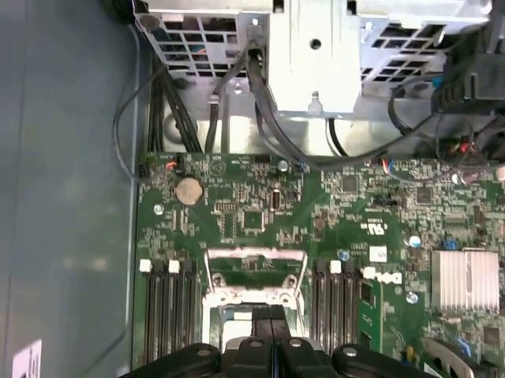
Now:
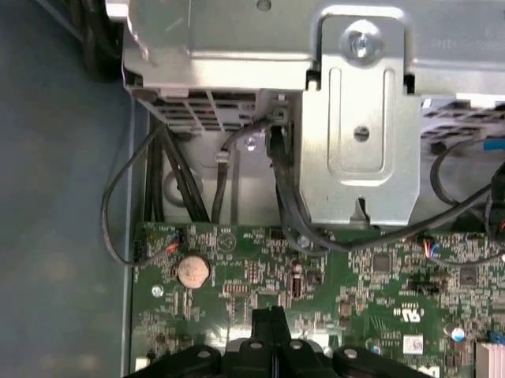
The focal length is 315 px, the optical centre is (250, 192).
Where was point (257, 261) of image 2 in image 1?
[243, 183]
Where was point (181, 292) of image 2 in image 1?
[178, 210]
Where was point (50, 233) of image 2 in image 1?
[77, 120]
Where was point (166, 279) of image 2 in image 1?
[166, 199]
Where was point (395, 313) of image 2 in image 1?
[362, 226]
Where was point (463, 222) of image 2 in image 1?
[420, 154]
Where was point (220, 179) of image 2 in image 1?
[212, 117]
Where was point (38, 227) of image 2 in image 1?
[69, 109]
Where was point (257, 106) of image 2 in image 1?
[239, 38]
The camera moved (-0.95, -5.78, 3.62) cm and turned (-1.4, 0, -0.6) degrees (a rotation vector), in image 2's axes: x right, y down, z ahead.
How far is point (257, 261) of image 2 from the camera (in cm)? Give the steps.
Same point in image 1: (243, 183)
Lens distortion: small
Without the rotation = (243, 183) rotated by (1.4, 0, 0.6) degrees = (243, 175)
Parallax in y = 175 - 261 = -86 px
Pixels from centre = 175 - 192 = -17 px
Depth = (focal length * move down - pixels from centre * move ahead) / parallax = (315 * (-5.78) - (-17) * 3.62) / (-86) = (-1820.7 - (-61.54)) / (-86) = -1759.16 / (-86) = 20.5 cm
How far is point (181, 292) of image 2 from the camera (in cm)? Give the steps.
Same point in image 1: (178, 210)
Lens distortion: small
Without the rotation = (178, 210) rotated by (1.4, 0, 0.6) degrees = (178, 202)
Parallax in y = 202 - 292 = -90 px
Pixels from centre = 202 - 192 = 10 px
Depth = (focal length * move down - pixels from centre * move ahead) / parallax = (315 * (-5.78) - 10 * 3.62) / (-90) = (-1820.7 - 36.2) / (-90) = -1856.9 / (-90) = 20.6 cm
